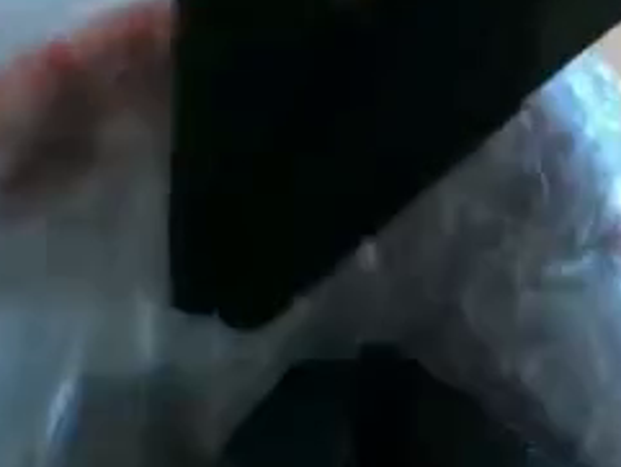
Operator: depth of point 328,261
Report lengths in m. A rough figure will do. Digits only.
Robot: 0.07
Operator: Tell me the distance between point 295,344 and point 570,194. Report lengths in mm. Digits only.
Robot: 37
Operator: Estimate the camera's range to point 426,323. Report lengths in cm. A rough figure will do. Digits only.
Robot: 10
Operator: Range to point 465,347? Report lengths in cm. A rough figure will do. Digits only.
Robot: 10
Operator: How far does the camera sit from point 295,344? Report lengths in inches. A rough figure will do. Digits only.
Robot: 4
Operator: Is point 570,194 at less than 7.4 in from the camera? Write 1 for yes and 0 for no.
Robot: 1
